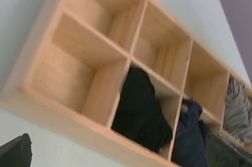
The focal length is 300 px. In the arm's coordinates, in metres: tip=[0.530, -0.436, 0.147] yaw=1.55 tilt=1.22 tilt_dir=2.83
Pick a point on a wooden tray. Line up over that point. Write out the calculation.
Wooden tray: pixel (72, 126)
Where the gripper would land: (21, 155)
Error right in the image ≈ 0.028 m
Error up in the image ≈ 0.023 m
Image right, in the arm's axes = (cos(yaw), sin(yaw)) = (cos(1.55), sin(1.55)) = (0.021, 1.000)
Image up, in the arm's axes = (-sin(yaw), cos(yaw)) = (-1.000, 0.021)
Move = error right * image right + error up * image up = 0.028 * (0.021, 1.000) + 0.023 * (-1.000, 0.021) = (-0.022, 0.028) m
New position = tip + move = (0.530, -0.436) + (-0.022, 0.028) = (0.508, -0.408) m
Distance to move = sqrt((-0.022)^2 + 0.028^2) = 0.036 m
Lined up to begin with (within 0.02 m)? 0.036 >= 0.02, so no
